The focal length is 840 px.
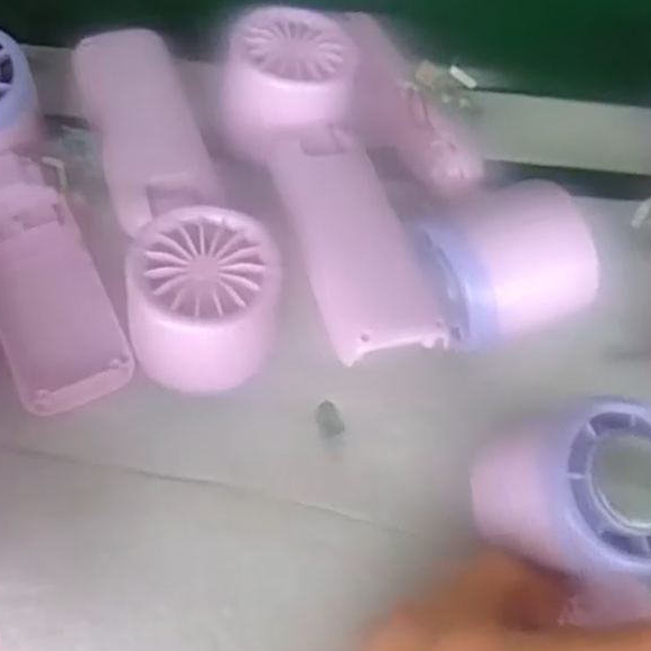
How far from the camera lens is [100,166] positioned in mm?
335

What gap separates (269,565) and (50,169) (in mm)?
176

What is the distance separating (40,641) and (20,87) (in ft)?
0.70

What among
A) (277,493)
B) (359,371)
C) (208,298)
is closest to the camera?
(208,298)

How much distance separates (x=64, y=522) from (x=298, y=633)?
0.09 metres

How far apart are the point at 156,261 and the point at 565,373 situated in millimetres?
177

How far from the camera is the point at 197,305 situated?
0.28m

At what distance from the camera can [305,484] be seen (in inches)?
12.54

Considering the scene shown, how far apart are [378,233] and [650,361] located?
0.13 m

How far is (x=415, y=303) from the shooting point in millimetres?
306

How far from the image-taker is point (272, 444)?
32.6 cm

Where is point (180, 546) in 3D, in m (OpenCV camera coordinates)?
(-0.053, 0.080, 0.306)

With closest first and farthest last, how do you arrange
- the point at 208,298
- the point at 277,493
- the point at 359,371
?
the point at 208,298, the point at 277,493, the point at 359,371

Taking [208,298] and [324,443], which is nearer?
[208,298]

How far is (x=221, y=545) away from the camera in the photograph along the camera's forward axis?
308 mm

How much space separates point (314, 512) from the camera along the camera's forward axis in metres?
0.31

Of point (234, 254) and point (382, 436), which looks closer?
point (234, 254)

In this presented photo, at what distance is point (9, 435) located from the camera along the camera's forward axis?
12.21 inches

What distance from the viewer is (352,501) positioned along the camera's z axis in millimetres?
316

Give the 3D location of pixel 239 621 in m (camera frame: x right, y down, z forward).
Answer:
(-0.031, 0.103, 0.299)

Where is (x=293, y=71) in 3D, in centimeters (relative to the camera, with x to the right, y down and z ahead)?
(-1.3, -10.4, 33.7)

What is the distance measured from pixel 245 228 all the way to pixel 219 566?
0.12 m

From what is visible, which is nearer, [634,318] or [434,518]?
[434,518]
